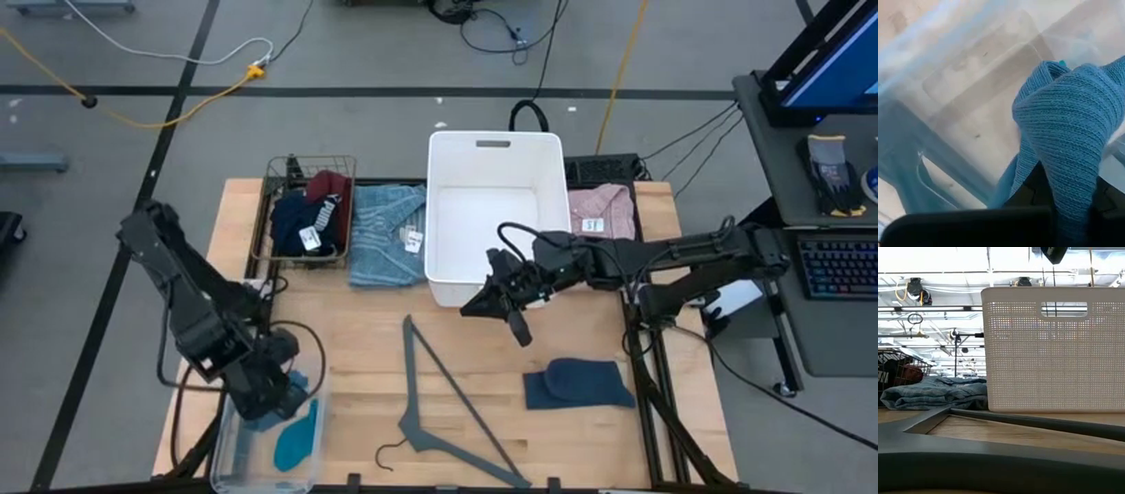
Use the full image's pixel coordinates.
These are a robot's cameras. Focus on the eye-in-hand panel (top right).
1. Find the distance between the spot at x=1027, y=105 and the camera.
The spot at x=1027, y=105 sits about 8.7 cm away.
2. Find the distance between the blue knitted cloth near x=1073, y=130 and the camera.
The blue knitted cloth near x=1073, y=130 sits about 7.3 cm away.
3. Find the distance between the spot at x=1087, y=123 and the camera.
The spot at x=1087, y=123 sits about 7.3 cm away.
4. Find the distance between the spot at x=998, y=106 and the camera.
The spot at x=998, y=106 sits about 27.4 cm away.
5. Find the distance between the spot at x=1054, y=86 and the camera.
The spot at x=1054, y=86 sits about 8.0 cm away.
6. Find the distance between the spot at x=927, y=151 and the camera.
The spot at x=927, y=151 sits about 29.5 cm away.
